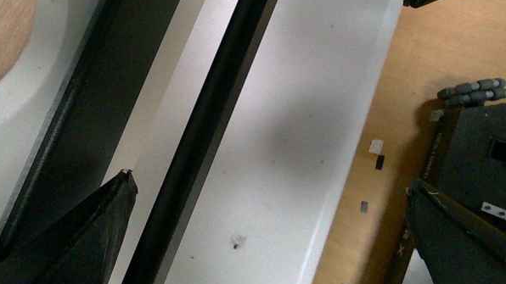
Prompt: how much to move the arm left or right and up or down so it lines up with the handle
Response: left 1.6 cm, then up 2.2 cm

